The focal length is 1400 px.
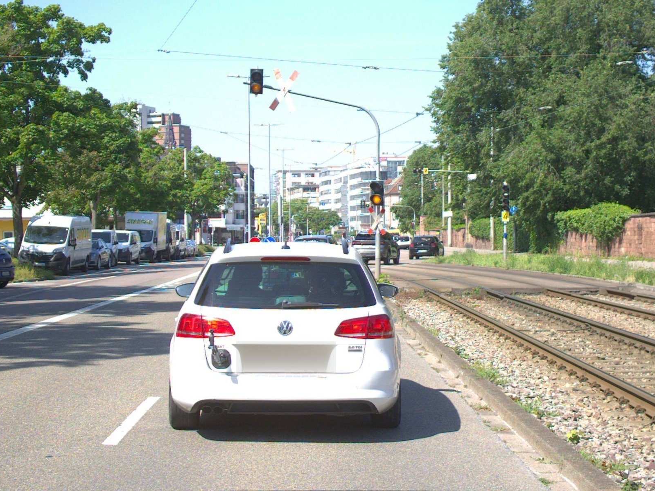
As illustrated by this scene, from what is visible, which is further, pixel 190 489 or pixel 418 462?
pixel 418 462

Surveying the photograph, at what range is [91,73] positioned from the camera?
63.5m

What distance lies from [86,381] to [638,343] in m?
8.31

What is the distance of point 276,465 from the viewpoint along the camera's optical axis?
9.28 m

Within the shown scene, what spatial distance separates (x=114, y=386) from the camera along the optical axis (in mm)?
14008

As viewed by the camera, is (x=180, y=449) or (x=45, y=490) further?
(x=180, y=449)

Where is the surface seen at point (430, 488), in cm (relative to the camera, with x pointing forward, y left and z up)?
(850, -62, -146)

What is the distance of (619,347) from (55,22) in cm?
4698

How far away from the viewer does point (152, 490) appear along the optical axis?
8.29 meters

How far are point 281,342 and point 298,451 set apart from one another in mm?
764

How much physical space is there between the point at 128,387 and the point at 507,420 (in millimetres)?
4030

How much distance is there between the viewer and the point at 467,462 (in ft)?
30.4

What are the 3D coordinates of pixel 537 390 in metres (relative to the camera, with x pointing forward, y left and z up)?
(13.74, -2.05, -1.41)

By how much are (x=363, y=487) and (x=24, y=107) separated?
57177 millimetres

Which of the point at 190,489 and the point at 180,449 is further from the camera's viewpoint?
the point at 180,449

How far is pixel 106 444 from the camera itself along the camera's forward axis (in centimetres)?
1000

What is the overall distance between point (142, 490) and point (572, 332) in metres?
14.6

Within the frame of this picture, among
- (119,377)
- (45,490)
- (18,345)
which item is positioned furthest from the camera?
(18,345)

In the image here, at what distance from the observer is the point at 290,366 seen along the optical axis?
9650 millimetres

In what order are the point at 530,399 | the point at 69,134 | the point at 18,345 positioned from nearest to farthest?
the point at 530,399, the point at 18,345, the point at 69,134

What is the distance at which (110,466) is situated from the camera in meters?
9.15

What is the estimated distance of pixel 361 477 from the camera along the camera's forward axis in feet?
28.7

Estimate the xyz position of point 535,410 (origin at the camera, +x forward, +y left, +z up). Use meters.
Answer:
(11.45, -1.70, -1.34)
